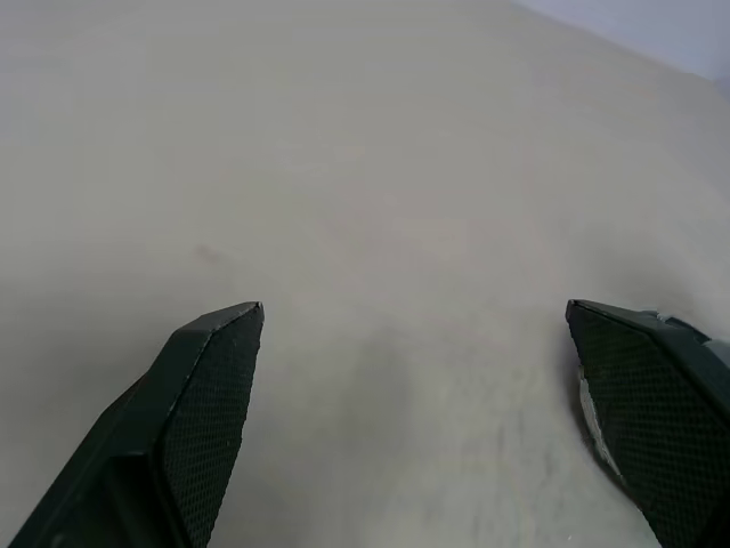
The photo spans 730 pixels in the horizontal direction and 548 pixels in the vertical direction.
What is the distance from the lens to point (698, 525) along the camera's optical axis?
6.3 cm

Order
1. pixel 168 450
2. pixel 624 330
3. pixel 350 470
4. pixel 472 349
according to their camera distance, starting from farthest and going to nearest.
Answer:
pixel 472 349, pixel 350 470, pixel 624 330, pixel 168 450

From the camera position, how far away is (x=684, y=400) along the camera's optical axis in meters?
0.065

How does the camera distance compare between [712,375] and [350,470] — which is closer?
[712,375]

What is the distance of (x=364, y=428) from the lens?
138mm

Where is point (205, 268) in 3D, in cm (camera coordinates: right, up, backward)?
(-5.1, 0.2, -14.5)

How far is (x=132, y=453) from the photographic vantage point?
0.184 feet

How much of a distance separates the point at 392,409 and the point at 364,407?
0.41 inches

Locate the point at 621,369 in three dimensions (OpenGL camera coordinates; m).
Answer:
(0.047, -0.017, -0.081)

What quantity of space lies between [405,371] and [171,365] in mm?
103

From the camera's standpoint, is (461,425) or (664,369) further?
(461,425)

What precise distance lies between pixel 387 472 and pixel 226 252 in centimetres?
8.8

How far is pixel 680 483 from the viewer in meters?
0.066

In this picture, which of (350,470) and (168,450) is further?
(350,470)

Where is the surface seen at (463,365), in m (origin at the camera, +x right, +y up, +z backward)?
(0.037, -0.034, -0.170)

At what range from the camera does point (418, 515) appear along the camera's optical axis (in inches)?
5.11

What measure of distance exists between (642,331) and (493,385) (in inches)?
3.94

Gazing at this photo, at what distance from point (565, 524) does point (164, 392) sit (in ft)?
0.466

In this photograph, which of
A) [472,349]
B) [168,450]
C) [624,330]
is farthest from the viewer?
[472,349]

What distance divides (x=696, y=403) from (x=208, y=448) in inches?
2.87

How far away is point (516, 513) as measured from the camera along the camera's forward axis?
14.3 centimetres

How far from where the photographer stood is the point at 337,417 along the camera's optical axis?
136 mm

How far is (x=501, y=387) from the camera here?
171mm
